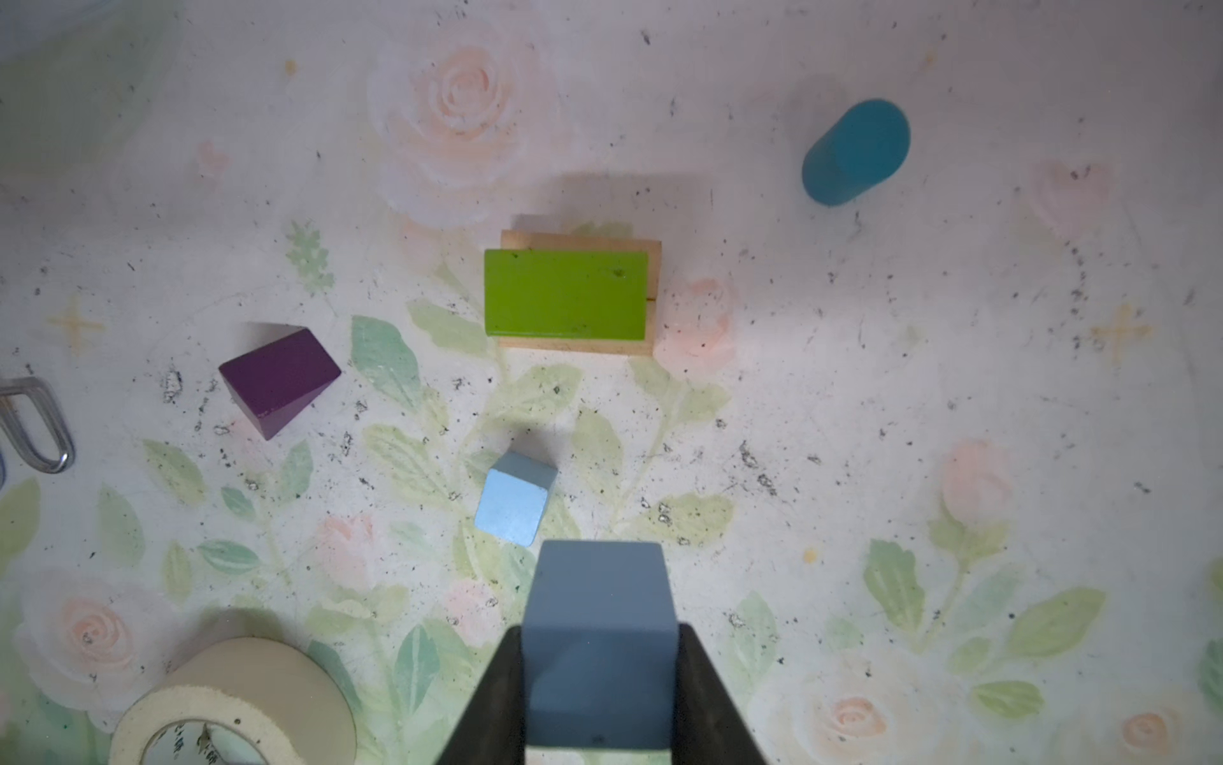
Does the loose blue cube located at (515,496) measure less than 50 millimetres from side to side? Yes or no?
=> Yes
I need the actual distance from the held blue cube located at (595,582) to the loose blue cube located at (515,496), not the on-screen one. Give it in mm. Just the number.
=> 114
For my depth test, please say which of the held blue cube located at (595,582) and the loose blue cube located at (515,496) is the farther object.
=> loose blue cube
